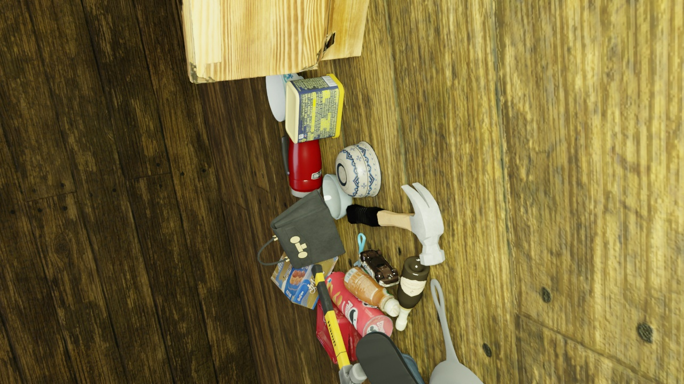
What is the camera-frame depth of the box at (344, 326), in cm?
125.0
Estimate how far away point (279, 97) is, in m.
1.197
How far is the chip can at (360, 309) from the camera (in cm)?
113.8
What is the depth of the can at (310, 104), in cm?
106.3
